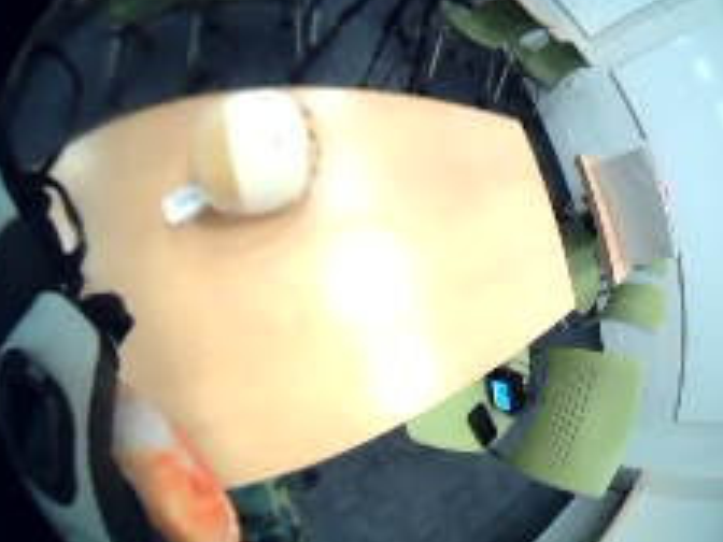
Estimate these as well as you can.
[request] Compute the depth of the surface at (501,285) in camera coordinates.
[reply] 36.3 centimeters
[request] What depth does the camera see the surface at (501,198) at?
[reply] 39.3 centimeters
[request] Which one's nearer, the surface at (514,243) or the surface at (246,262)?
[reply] the surface at (246,262)
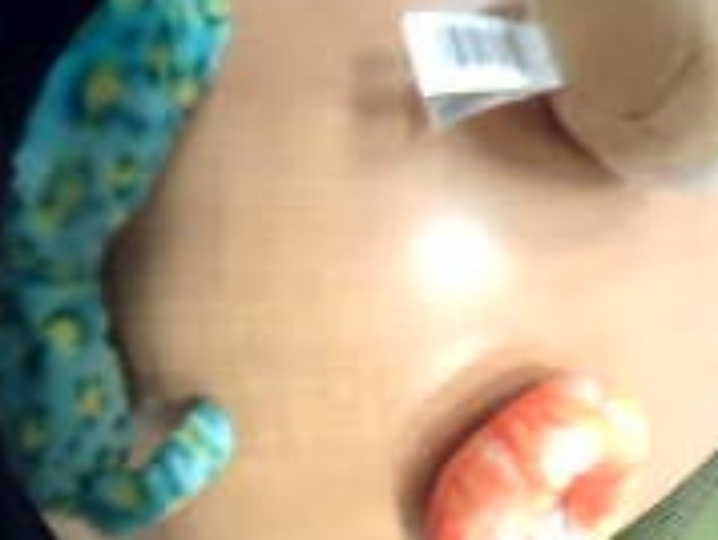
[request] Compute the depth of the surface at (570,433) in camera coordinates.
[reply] 7.3 centimeters
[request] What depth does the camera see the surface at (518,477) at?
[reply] 7.3 centimeters
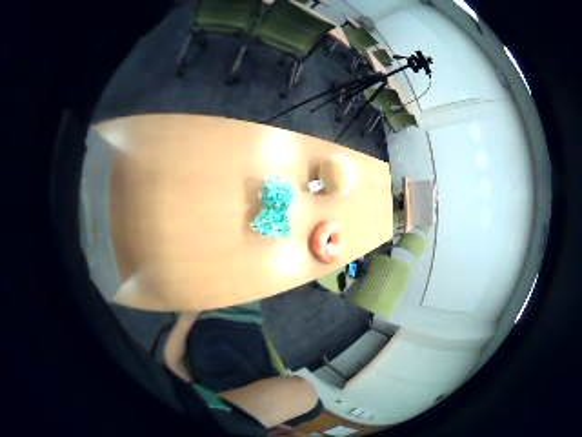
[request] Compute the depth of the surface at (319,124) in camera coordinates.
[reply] 130.3 centimeters
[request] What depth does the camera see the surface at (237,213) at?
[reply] 29.1 centimeters
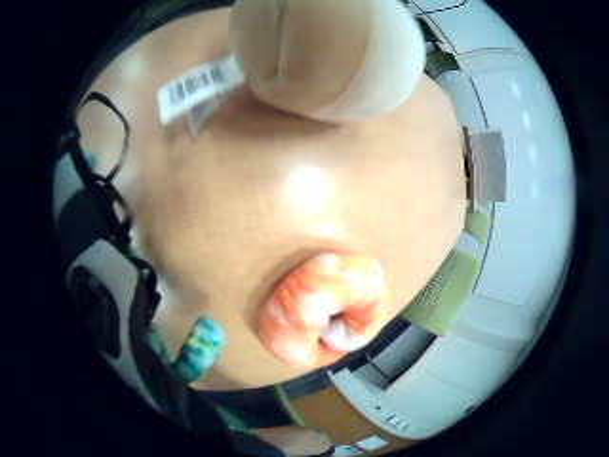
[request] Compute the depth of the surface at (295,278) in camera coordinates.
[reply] 8.2 centimeters
